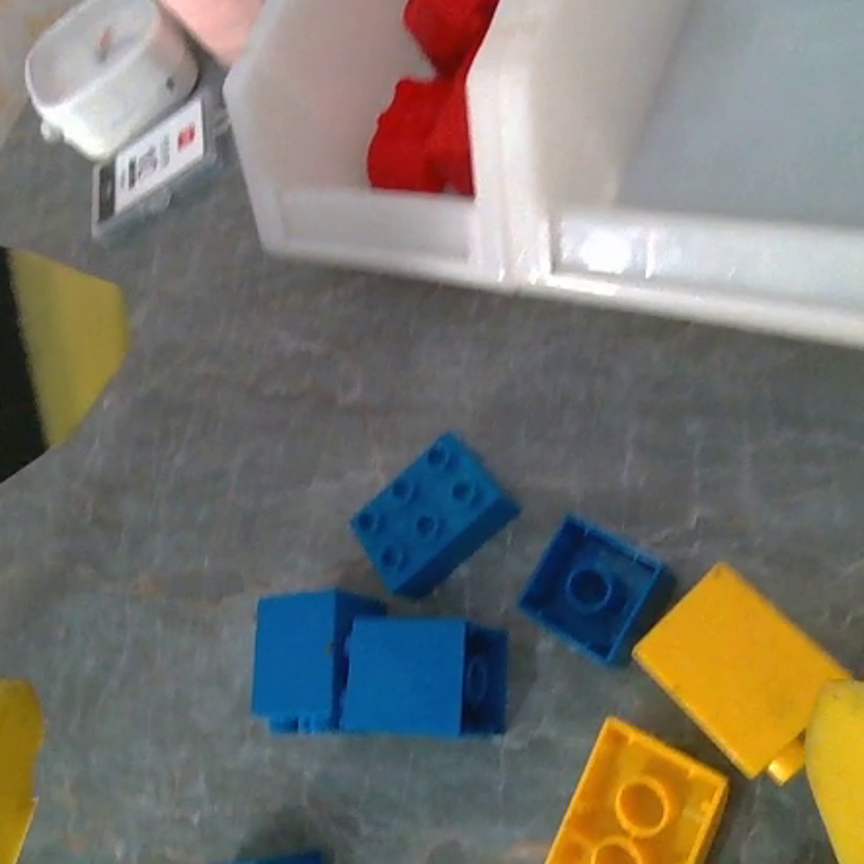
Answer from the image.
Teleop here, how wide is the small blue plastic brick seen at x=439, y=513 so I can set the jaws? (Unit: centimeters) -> 4.8 centimeters
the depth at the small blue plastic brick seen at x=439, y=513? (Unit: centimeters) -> 24.7 centimeters
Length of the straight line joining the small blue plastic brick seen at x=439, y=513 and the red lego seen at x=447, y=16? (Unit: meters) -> 0.188 meters
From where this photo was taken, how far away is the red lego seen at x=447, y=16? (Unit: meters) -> 0.286 meters
